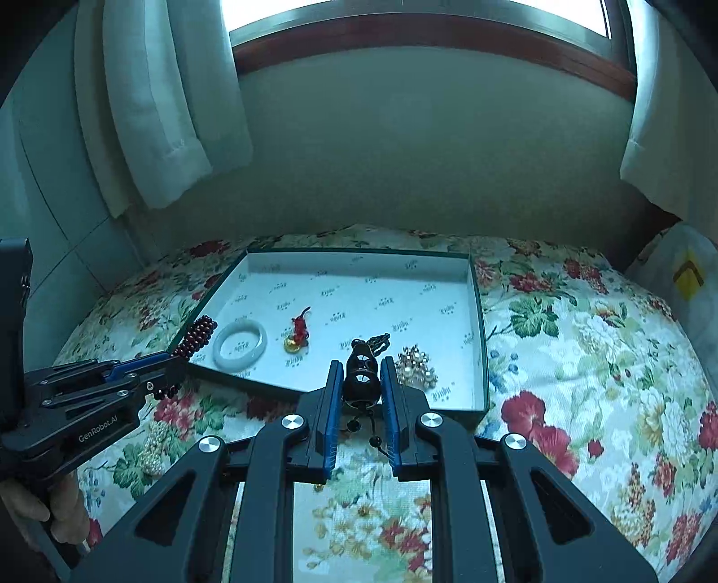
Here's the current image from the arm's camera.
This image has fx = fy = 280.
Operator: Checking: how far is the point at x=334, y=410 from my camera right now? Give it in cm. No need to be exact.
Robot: 9 centimetres
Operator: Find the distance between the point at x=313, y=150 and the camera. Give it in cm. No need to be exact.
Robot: 47 centimetres
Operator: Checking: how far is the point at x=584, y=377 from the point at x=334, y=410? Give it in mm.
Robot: 275 millimetres
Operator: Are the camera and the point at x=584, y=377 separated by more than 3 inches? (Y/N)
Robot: Y
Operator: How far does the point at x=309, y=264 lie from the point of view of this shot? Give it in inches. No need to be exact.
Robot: 15 inches
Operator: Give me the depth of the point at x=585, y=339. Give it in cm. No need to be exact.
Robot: 24 centimetres
